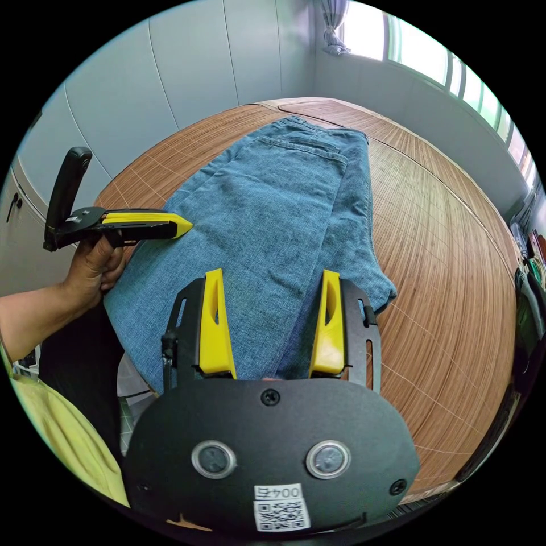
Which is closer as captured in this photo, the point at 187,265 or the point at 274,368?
the point at 274,368

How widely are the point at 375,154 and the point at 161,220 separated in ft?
1.78

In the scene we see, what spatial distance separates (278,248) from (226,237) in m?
0.07

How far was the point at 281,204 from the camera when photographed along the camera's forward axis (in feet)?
0.72

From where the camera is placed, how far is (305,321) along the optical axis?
0.16 m

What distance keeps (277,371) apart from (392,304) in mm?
167

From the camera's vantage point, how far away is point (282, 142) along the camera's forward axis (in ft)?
0.92

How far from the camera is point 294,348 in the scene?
0.15 m

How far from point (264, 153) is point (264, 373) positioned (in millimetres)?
380

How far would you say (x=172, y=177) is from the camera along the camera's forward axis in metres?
0.30

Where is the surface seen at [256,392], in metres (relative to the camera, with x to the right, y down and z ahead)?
(-0.006, 0.041, 0.048)

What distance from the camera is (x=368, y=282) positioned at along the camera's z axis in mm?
157

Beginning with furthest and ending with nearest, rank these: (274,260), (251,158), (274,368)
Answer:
(251,158)
(274,260)
(274,368)

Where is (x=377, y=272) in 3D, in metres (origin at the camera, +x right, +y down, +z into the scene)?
(0.122, -0.006, 0.161)

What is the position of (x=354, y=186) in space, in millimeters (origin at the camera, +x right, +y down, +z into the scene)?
(137, -154, 222)

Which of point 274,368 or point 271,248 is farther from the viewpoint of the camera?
point 271,248

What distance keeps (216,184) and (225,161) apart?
0.261 ft

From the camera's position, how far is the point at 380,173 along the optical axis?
279 millimetres

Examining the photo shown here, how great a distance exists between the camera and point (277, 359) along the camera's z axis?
0.15 meters

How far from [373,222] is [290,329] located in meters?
0.22

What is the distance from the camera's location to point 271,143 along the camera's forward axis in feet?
0.93

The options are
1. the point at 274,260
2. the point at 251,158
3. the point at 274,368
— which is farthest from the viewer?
the point at 251,158

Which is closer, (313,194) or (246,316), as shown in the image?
(246,316)
